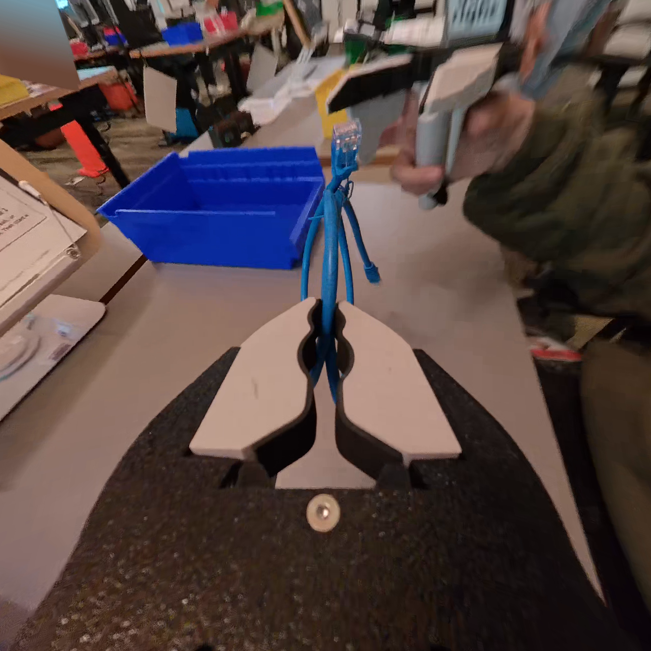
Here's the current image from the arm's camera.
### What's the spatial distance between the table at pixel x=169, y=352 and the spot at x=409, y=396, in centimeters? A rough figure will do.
36 cm

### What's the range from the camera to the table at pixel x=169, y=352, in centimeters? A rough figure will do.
35 cm

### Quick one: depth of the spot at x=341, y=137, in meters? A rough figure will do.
0.13 m

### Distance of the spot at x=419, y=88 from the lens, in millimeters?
213 mm

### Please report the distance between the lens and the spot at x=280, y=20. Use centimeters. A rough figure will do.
331 cm

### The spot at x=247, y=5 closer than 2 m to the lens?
no

